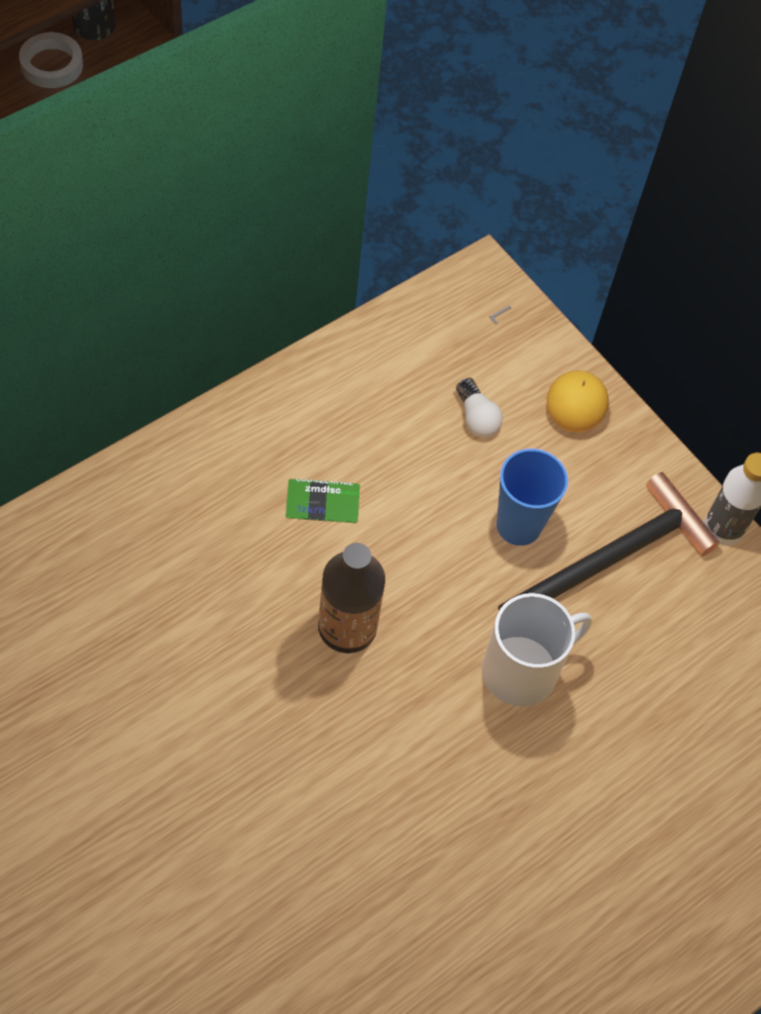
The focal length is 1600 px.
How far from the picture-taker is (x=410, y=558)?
6.131 ft

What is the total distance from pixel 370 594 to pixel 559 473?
0.921ft

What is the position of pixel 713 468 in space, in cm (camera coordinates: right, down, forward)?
(53.5, -6.1, 256.0)

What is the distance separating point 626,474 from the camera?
194.6cm

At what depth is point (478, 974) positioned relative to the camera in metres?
1.643

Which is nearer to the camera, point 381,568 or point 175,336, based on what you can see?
point 381,568

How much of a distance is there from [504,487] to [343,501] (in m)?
0.213

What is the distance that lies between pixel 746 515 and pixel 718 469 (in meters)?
0.720

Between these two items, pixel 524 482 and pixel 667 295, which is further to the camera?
pixel 667 295

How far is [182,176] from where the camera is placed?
206.0 cm

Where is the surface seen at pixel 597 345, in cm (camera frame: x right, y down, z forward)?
(36.1, -27.0, 266.6)

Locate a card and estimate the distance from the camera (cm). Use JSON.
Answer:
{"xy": [322, 500], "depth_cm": 189.6}

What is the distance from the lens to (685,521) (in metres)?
1.894

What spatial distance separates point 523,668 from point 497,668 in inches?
1.82

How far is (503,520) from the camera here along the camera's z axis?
184.9 centimetres

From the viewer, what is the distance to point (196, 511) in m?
1.878

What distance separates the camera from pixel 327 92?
2.117 m

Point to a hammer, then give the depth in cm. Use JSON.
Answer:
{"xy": [633, 541], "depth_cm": 187.3}

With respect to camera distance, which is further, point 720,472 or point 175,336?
point 720,472
